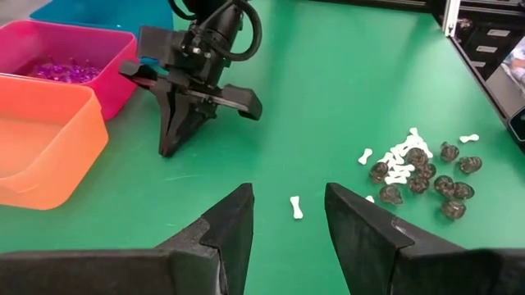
Input: lateral offset of the white stick located at (297, 207) from the gripper fingers? Roughly is fine. Spell it out.
Output: right by twenty-two millimetres
Input: In the robot's wrist image, does the tool tip move up or down to aim at the white stick located at (297, 207)?
Output: down
Input: Along the gripper's forward direction, how far do the fingertips have left to the white stick located at (297, 207)? Roughly is fine. Spell it out.
Output: one hundred thirty-nine millimetres
